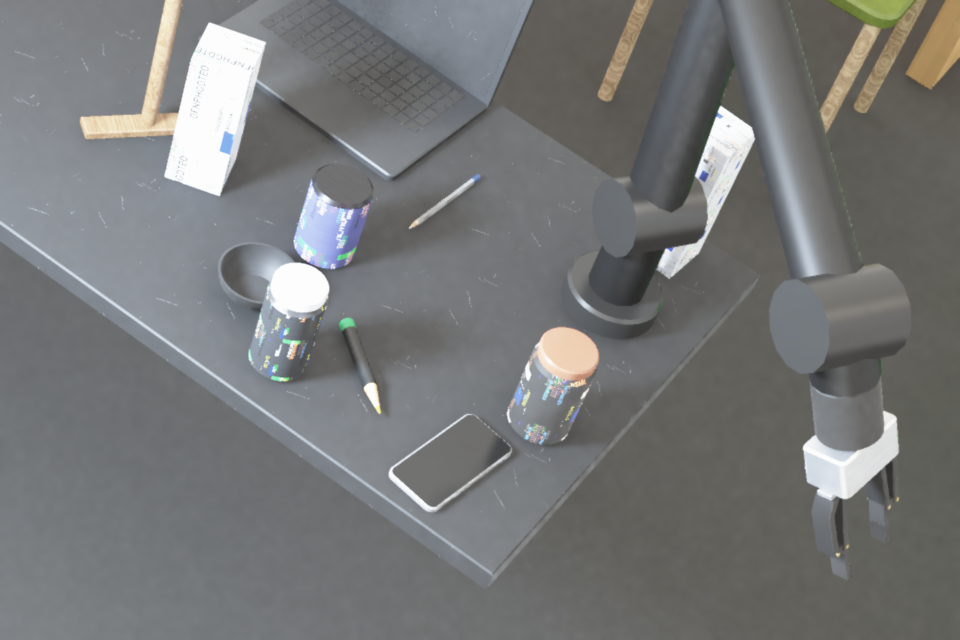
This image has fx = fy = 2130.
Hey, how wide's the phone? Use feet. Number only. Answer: 0.2
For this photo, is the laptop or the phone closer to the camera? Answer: phone
